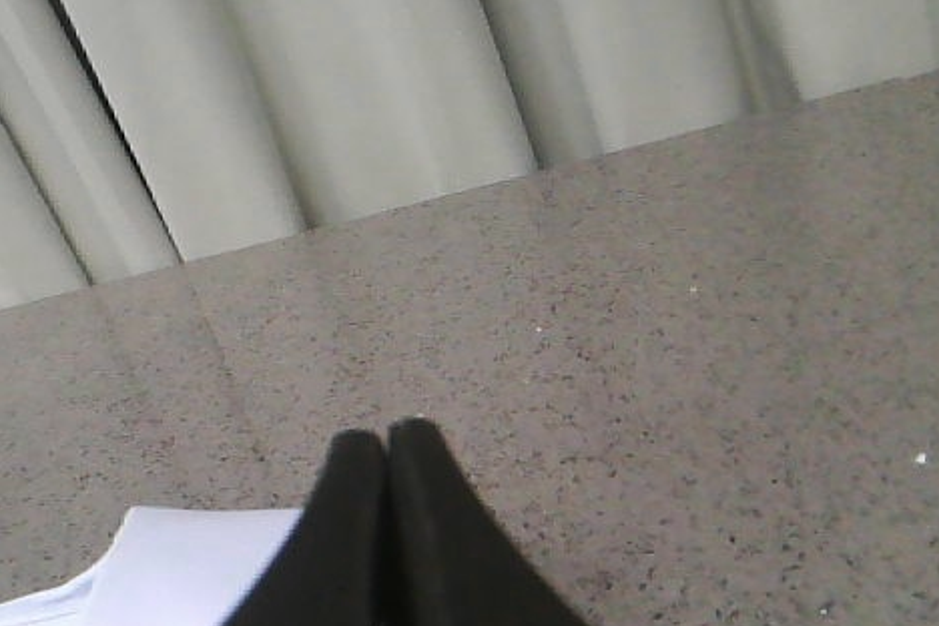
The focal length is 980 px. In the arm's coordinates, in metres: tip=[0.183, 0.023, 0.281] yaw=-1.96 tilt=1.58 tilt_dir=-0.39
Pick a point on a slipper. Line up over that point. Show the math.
Slipper: at (123, 624)
Where the gripper would land: below the image
Offset right in the image ≈ -0.114 m
Offset up in the image ≈ 0.127 m
Image right, in the arm's axes = (cos(yaw), sin(yaw)) = (cos(-1.96), sin(-1.96)) = (-0.379, -0.925)
Image up, in the arm's axes = (-sin(yaw), cos(yaw)) = (0.925, -0.379)
Move = offset right × image right + offset up × image up = -0.114 × (-0.379, -0.925) + 0.127 × (0.925, -0.379) = (0.161, 0.057) m
Goal = tip + move = (0.183, 0.023) + (0.161, 0.057) = (0.344, 0.080) m
Distance to move = √(0.161² + 0.057²) = 0.171 m
Already lined up (within 0.02 m)? 0.171 ≥ 0.02, so no
